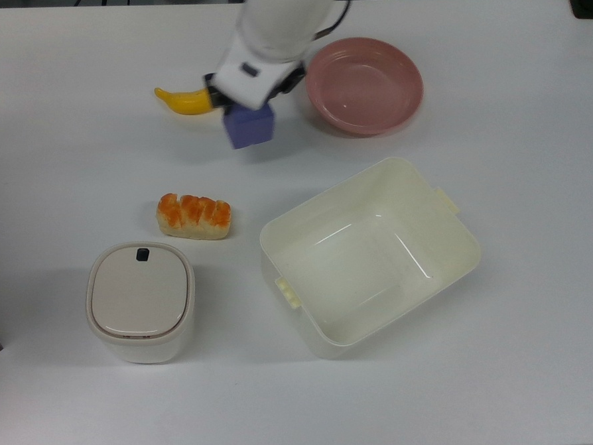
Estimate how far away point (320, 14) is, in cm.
57.7
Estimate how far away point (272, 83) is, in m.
0.67
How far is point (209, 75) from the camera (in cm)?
77.5
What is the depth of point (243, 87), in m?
0.67
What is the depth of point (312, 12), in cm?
56.8
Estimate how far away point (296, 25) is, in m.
0.59
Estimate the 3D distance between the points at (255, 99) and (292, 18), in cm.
11.5
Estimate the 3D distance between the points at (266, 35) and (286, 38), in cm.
2.6
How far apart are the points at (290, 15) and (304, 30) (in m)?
0.03
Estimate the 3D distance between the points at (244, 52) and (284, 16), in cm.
9.6
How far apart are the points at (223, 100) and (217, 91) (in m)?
0.05
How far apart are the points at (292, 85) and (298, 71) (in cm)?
3.1
